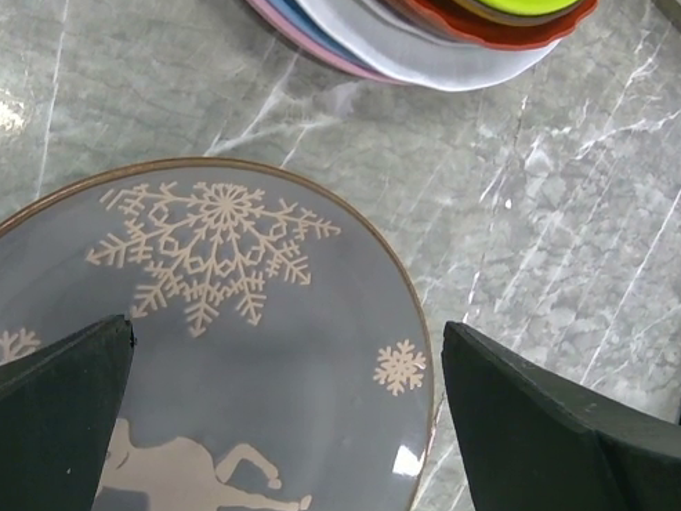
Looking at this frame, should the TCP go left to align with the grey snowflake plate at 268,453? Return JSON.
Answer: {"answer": true}
